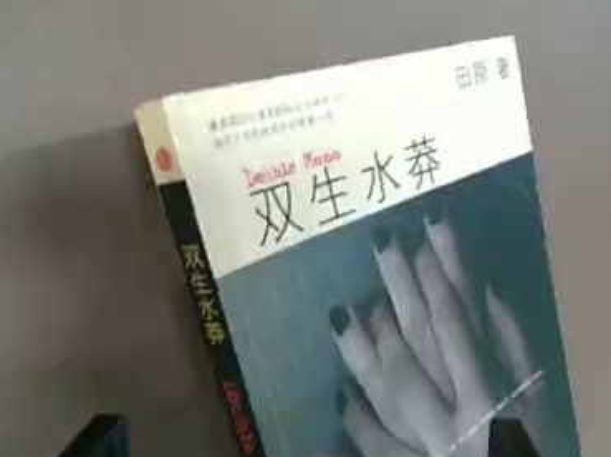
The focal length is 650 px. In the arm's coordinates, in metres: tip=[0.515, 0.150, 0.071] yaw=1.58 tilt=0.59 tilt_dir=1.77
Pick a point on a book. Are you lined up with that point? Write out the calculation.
Book: pixel (351, 207)
Spot straight below the gripper: (260, 398)
Error right in the image ≈ 0.037 m
Error up in the image ≈ 0.054 m
Image right, in the arm's axes = (cos(yaw), sin(yaw)) = (cos(1.58), sin(1.58)) = (-0.009, 1.000)
Image up, in the arm's axes = (-sin(yaw), cos(yaw)) = (-1.000, -0.009)
Move = error right × image right + error up × image up = 0.037 × (-0.009, 1.000) + 0.054 × (-1.000, -0.009) = (-0.054, 0.037) m
New position = tip + move = (0.515, 0.150) + (-0.054, 0.037) = (0.461, 0.187) m
Distance to move = √((-0.054)² + 0.037²) = 0.065 m
Lined up (within 0.02 m)? 0.065 ≥ 0.02, so no
